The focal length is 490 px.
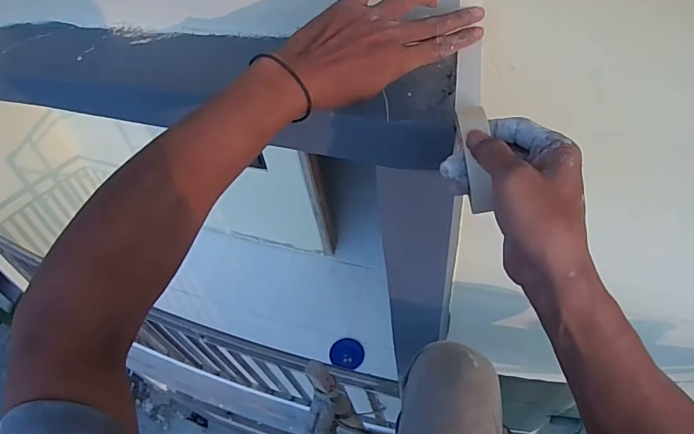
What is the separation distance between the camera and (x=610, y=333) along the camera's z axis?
10.84 inches

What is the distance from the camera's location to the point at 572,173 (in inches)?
11.54

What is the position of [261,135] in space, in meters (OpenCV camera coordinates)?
(-0.065, -0.060, 0.354)

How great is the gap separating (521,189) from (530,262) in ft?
0.160

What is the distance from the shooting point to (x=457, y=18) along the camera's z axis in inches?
15.93

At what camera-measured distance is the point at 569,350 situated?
0.299 meters

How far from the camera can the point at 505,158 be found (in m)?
0.301

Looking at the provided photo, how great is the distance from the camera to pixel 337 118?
17.90 inches

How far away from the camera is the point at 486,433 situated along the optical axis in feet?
1.686

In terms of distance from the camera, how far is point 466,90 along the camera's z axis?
1.341ft

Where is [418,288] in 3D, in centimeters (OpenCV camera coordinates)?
(11.9, 12.1, 80.5)

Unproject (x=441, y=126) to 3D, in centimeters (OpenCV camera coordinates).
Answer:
(8.2, -8.0, 41.3)

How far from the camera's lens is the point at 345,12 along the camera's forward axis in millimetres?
384
